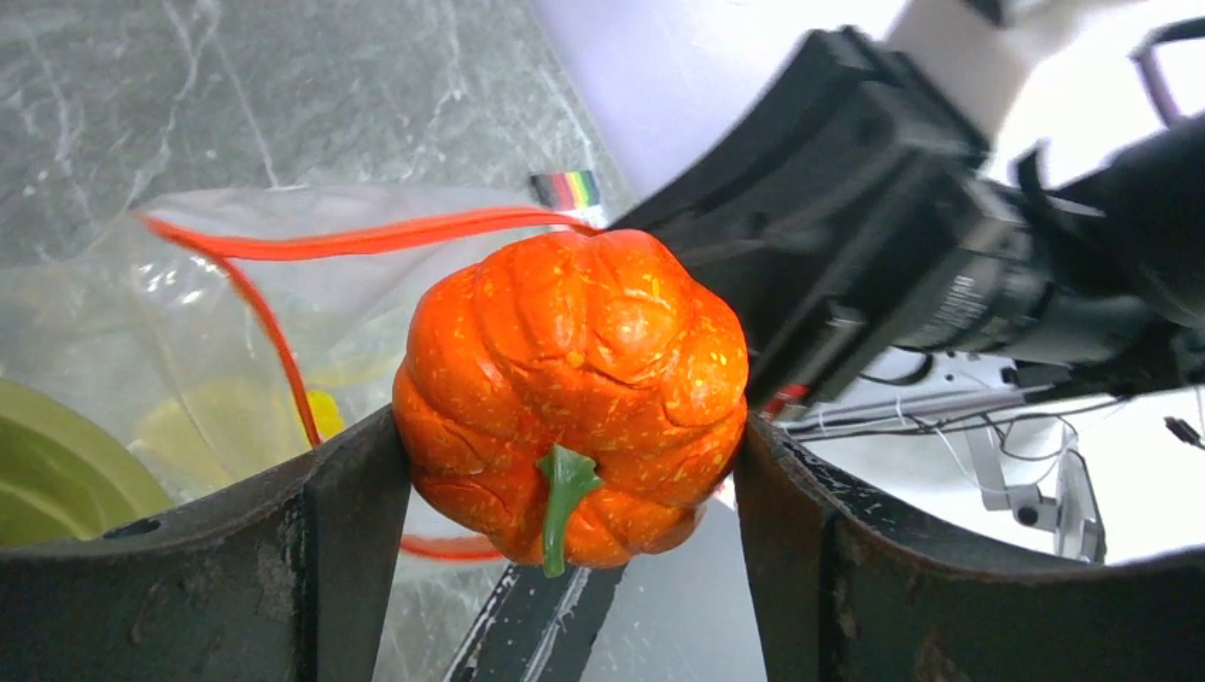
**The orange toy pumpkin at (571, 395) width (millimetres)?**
Around 70 millimetres across.

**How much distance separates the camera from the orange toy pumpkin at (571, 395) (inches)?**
I'd estimate 4.4 inches.

